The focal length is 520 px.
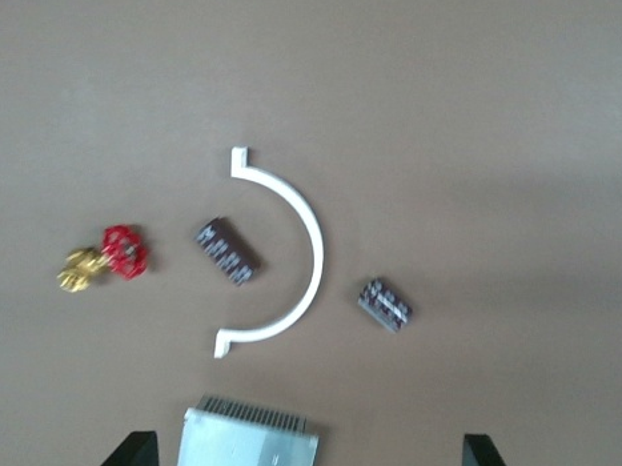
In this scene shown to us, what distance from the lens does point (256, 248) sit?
0.499 metres

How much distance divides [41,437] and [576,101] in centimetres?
62.7

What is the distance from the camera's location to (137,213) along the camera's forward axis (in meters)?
0.503

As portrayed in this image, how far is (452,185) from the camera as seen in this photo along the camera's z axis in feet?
1.560

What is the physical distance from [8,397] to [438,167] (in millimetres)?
495

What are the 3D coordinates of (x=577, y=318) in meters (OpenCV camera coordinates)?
(0.260, 0.084, 0.483)

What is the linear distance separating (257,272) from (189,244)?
0.070 metres

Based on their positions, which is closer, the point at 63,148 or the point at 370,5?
the point at 370,5

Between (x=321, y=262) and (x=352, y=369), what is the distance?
0.116 meters

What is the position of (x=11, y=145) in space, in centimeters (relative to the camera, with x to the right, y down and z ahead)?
(-27.9, -8.1, 50.3)

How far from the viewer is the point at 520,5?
44.9 cm

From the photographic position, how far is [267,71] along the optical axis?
1.556ft

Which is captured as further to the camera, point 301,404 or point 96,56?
point 301,404

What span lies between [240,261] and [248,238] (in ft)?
0.103

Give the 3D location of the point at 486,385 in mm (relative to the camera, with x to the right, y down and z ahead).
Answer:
(177, 154, 500)

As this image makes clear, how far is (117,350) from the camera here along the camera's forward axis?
0.526m

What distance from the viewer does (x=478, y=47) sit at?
456 mm

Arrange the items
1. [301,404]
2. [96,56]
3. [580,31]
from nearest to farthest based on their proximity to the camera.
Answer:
[580,31]
[96,56]
[301,404]

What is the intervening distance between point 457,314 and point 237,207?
9.28 inches

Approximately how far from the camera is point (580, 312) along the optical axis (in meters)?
0.482

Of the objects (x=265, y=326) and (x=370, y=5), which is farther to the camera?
(x=265, y=326)

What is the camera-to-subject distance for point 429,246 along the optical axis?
485mm

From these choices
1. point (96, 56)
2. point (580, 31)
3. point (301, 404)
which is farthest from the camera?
point (301, 404)
